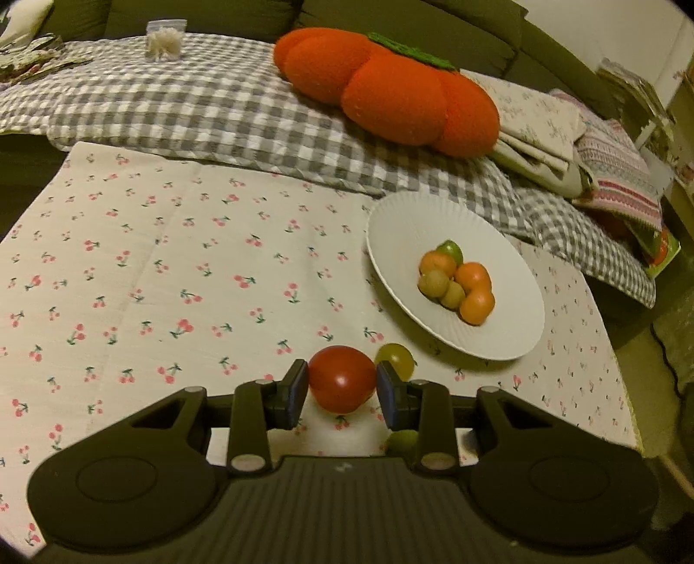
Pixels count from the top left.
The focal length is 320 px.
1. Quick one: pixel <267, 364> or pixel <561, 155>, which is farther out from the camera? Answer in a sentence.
Pixel <561, 155>, it's more distant.
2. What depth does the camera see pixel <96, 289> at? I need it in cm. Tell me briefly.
Maybe 20.5 cm.
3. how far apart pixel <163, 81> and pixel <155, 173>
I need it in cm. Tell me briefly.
roughly 14.5 cm
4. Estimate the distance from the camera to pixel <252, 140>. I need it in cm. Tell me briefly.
About 33.2 cm.
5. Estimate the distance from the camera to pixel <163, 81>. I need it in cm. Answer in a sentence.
Pixel <163, 81> sits about 30.8 cm away.
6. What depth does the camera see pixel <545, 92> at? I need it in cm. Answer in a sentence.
Pixel <545, 92> sits about 70.3 cm away.
